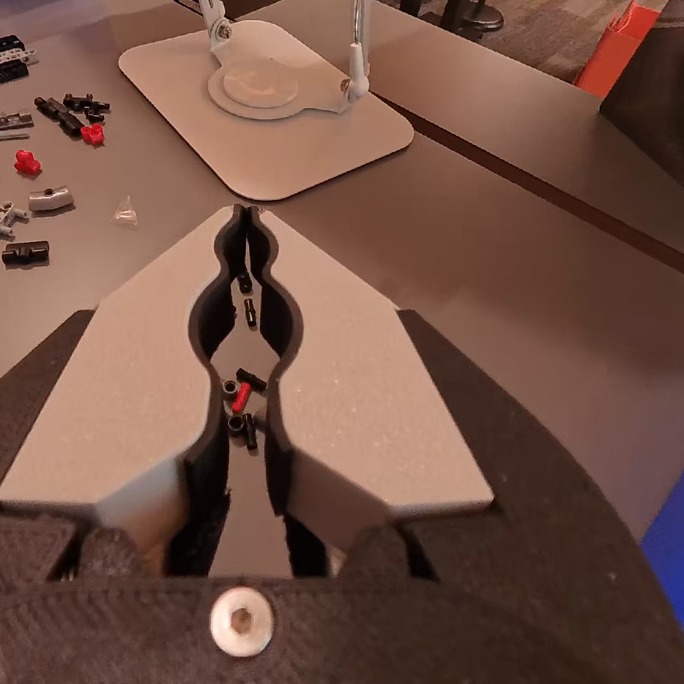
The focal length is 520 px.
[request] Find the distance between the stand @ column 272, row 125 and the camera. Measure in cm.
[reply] The stand @ column 272, row 125 sits about 38 cm away.
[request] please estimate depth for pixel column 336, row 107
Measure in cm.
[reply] Close to 40 cm.
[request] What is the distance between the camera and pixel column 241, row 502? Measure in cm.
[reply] Approximately 24 cm.
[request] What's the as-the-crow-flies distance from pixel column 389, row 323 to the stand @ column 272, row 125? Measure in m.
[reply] approx 0.33 m
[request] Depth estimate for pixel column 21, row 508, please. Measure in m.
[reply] Looks like 0.06 m.
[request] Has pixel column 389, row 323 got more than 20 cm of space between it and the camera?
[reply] no
